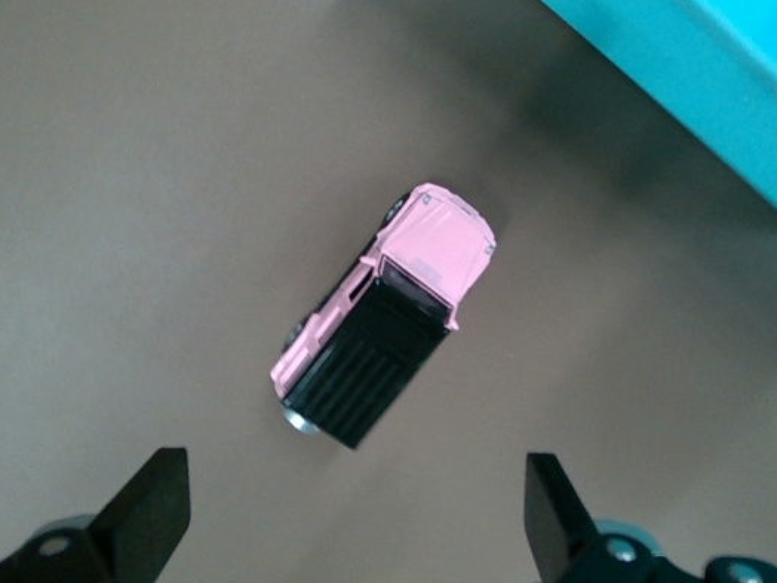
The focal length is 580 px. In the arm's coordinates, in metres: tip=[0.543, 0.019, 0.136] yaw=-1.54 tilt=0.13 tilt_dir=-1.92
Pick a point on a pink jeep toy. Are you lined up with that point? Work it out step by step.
Pink jeep toy: pixel (355, 352)
Spot straight below the gripper: (348, 354)
Error right in the picture ≈ 0.003 m
Error up in the picture ≈ 0.001 m
Picture right, in the arm's axes = (cos(yaw), sin(yaw)) = (cos(-1.54), sin(-1.54)) = (0.031, -1.000)
Picture up, in the arm's axes = (-sin(yaw), cos(yaw)) = (1.000, 0.031)
Move = error right × picture right + error up × picture up = 0.003 × (0.031, -1.000) + 0.001 × (1.000, 0.031) = (0.001, -0.003) m
New position = tip + move = (0.543, 0.019) + (0.001, -0.003) = (0.544, 0.016) m
Length of the move = √(0.001² + (-0.003)²) = 0.003 m
Lined up (within 0.02 m)? 0.003 < 0.02, so yes
